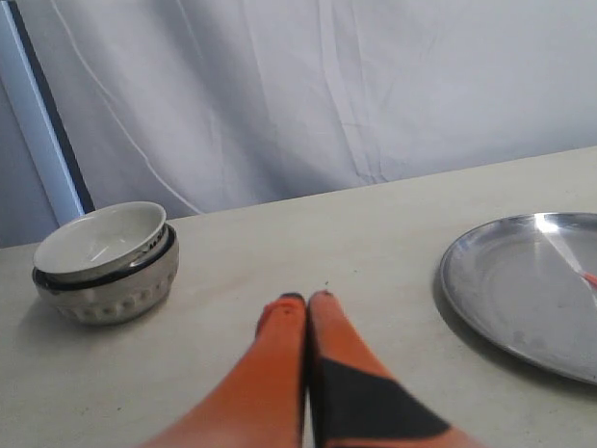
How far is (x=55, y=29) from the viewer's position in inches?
24.79

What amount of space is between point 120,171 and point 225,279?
30.8 cm

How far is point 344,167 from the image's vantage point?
75.1 cm

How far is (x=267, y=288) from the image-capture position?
50.4 cm

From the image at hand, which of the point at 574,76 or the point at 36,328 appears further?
the point at 574,76

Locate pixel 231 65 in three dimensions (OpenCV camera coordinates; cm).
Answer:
(-9.6, -22.6, 67.0)

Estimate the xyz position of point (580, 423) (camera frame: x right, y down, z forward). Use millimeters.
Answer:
(183, 129, 316)

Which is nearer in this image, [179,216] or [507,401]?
[507,401]

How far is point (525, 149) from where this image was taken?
767mm

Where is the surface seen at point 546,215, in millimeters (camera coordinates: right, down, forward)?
(277, -10, 533)

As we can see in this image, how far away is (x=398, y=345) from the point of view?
40.3 cm

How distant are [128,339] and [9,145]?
478 millimetres

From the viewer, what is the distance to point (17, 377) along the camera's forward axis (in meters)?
0.437

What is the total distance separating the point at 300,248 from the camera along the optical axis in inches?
22.49

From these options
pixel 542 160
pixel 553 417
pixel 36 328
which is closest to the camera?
pixel 553 417

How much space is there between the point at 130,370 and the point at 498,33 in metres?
0.652

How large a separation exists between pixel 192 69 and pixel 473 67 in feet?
1.366

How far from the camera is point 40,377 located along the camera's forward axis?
43.2 centimetres

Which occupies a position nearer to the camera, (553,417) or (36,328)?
(553,417)

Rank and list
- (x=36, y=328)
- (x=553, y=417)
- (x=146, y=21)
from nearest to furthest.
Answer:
(x=553, y=417)
(x=36, y=328)
(x=146, y=21)

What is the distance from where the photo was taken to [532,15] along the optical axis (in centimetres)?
67.8

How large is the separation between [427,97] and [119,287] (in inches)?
20.48

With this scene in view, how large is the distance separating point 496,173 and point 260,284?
400mm
